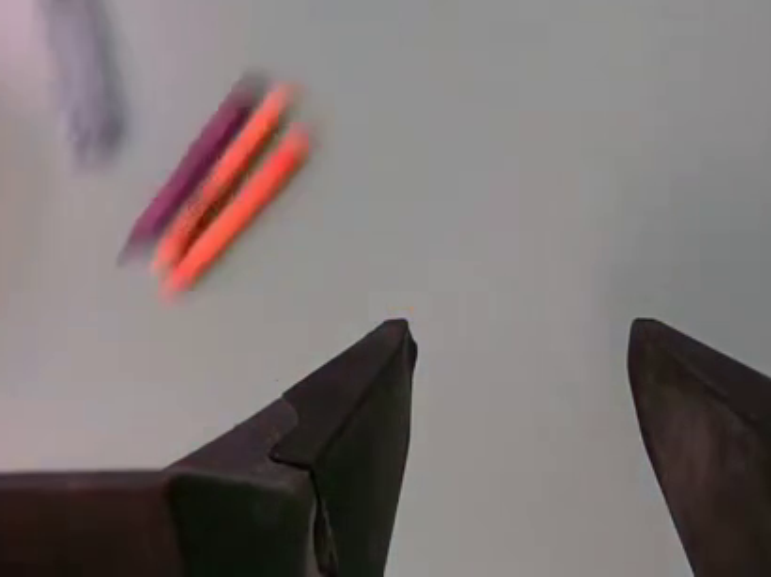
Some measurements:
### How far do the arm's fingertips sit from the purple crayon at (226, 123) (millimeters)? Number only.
183

